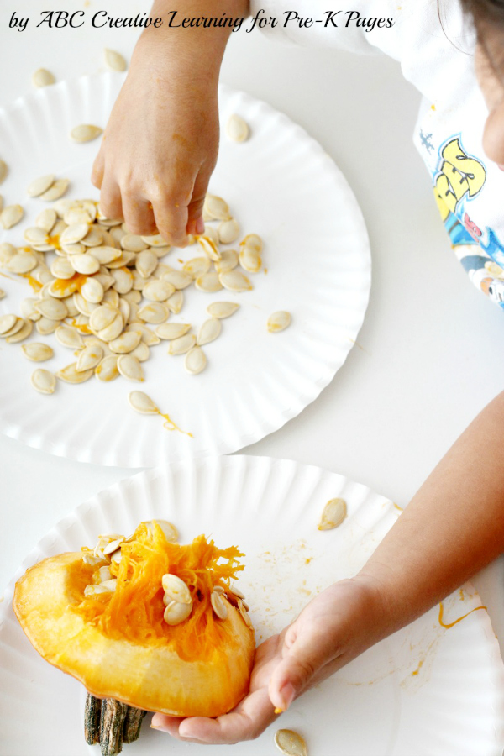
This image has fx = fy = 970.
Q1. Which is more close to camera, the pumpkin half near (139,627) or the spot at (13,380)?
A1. the pumpkin half near (139,627)

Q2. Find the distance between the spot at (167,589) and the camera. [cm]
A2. 51.3 cm

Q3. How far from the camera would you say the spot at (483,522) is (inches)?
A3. 22.8 in

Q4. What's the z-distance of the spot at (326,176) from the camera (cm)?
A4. 73.1 cm

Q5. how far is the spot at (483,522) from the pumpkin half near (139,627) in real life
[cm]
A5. 21.4 cm

